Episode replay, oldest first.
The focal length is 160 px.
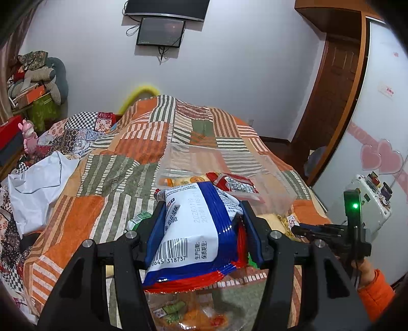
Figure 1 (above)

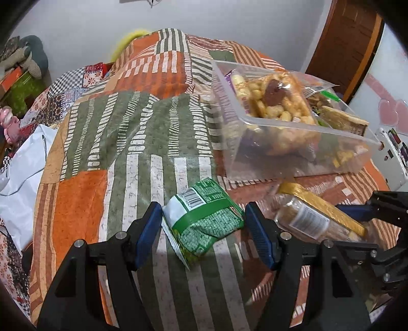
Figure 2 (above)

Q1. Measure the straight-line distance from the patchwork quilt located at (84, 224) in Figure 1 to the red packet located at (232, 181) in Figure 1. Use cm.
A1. 30.8 cm.

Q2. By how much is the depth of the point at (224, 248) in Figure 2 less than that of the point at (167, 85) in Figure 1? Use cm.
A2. 124.9 cm.

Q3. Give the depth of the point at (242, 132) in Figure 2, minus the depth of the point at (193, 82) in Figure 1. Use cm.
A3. -131.4 cm.

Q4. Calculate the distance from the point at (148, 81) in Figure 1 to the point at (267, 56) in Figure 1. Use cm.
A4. 132.5 cm.

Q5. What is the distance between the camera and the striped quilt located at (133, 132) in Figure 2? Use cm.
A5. 15.3 cm.

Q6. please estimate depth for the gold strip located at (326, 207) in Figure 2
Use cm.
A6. 9.9 cm.

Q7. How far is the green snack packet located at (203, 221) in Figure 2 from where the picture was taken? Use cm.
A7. 10.3 cm.

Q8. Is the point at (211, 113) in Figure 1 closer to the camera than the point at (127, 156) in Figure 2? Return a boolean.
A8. False

